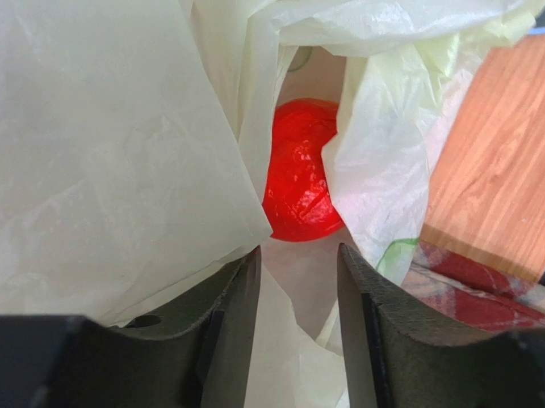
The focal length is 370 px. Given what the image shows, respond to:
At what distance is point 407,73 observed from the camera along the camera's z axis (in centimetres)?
14.4

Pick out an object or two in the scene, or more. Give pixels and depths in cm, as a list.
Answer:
- bag [86, 153]: 18.3 cm

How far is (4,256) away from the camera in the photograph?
189mm

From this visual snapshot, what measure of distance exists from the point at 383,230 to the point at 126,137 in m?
0.128

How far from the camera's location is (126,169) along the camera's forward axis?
0.592 ft

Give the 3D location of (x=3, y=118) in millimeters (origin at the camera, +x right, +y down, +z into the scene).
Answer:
(-126, -40, 182)

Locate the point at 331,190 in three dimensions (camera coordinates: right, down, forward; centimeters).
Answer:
(2.6, -0.6, 16.0)

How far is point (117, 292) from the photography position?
177mm

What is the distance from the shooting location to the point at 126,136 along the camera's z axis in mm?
179

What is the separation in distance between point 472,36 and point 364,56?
0.043m

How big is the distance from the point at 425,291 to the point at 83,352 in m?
0.221

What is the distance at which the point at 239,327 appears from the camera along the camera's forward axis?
0.097m

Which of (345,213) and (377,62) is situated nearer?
(377,62)

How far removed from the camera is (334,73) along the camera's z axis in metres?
0.208

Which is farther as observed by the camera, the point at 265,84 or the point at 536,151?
the point at 536,151

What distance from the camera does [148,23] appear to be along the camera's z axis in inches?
6.65

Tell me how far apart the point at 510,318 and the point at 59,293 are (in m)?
0.265

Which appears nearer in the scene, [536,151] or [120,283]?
[120,283]
